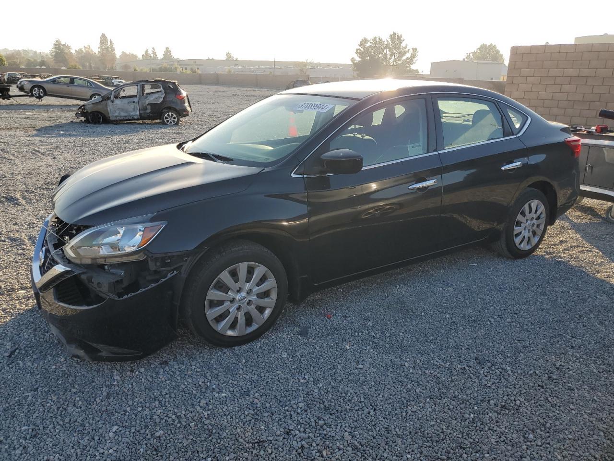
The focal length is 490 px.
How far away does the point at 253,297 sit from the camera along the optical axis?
134 inches

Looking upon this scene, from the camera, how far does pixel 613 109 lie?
10711 mm

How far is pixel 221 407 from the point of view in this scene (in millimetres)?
2873

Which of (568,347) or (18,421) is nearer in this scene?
(18,421)

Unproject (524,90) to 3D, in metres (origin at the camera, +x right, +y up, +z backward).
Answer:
(5.49, 3.54, -12.25)

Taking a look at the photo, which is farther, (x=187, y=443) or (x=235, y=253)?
(x=235, y=253)

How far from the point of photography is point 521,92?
12.4 metres

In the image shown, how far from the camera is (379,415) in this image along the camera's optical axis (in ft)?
9.25

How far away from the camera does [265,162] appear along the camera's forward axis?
11.9 feet

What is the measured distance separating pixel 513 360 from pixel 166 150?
3.33m

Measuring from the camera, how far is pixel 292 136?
400 cm

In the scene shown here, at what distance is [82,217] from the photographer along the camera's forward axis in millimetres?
3145

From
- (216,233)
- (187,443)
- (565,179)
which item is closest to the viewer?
(187,443)

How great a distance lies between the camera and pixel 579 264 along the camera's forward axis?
5.01m

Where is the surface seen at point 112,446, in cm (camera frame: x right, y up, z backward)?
(-103, -114, -256)

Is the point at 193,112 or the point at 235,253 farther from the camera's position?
the point at 193,112

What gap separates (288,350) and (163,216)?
4.22 feet

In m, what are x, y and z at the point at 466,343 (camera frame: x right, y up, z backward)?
(1.18, -0.83, -3.57)

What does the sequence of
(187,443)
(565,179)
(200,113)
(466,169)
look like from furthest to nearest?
(200,113) > (565,179) > (466,169) > (187,443)

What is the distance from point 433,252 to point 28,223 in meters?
4.88

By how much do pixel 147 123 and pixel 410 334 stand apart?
1590 cm

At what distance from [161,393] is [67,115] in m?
19.0

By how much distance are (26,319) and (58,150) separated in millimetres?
8617
